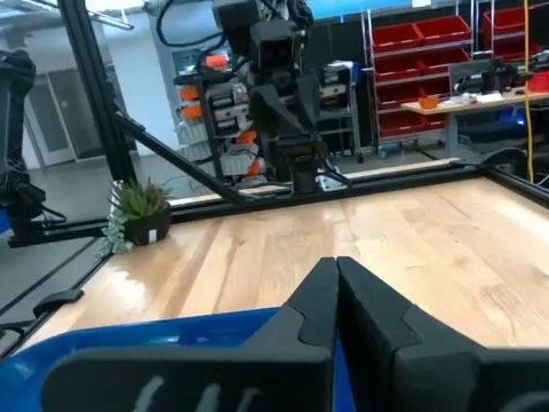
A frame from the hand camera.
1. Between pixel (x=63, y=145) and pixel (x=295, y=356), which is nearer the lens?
Pixel (x=295, y=356).
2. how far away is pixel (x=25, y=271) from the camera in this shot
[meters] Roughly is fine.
3.0 m.
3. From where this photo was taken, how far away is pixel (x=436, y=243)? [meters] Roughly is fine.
0.5 m.
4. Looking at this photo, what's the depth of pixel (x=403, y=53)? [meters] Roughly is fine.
4.2 m.
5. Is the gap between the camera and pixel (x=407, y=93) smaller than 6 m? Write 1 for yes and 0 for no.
1
